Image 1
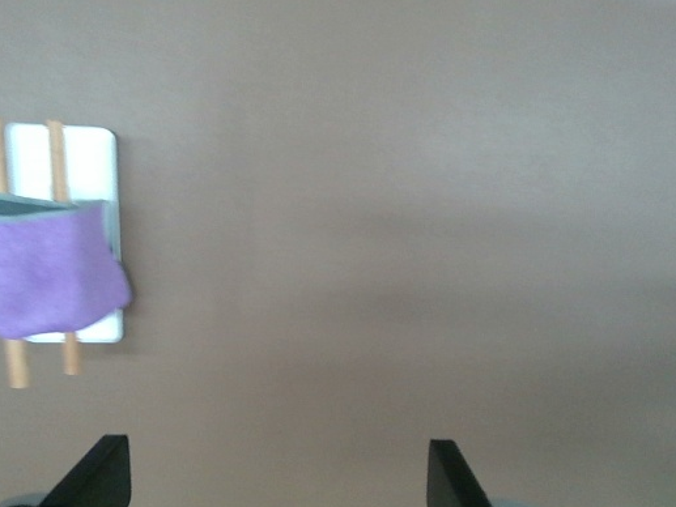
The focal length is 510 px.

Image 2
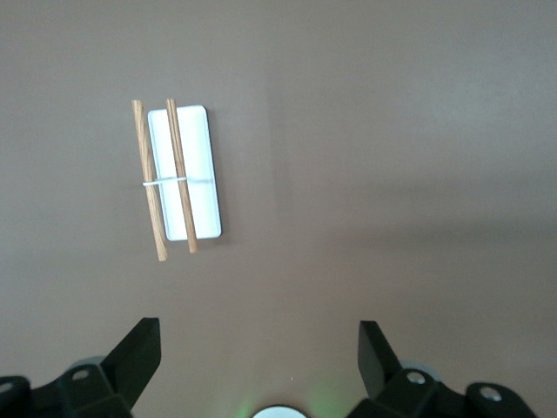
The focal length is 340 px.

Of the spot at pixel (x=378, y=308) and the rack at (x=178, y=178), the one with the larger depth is the spot at pixel (x=378, y=308).
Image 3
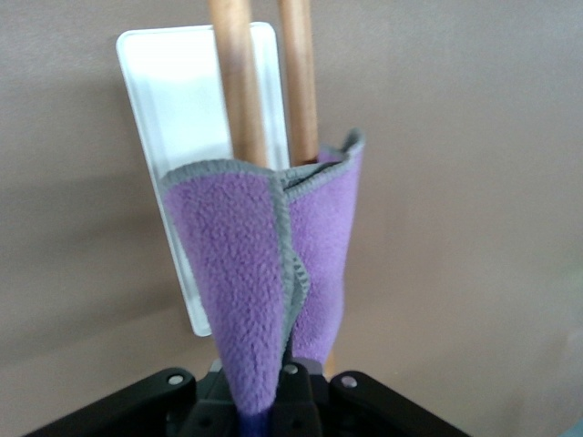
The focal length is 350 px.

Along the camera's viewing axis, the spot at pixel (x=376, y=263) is 386 mm out.
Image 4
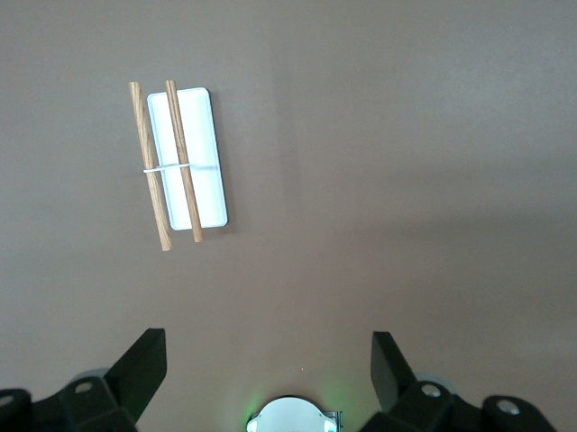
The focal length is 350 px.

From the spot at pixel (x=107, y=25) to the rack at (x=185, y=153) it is 270 mm.
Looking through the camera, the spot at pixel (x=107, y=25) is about 571 mm away.
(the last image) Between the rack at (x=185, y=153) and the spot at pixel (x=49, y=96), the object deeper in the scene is the spot at pixel (x=49, y=96).
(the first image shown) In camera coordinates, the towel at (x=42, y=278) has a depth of 437 mm.
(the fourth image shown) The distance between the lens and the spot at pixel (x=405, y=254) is 636 mm.
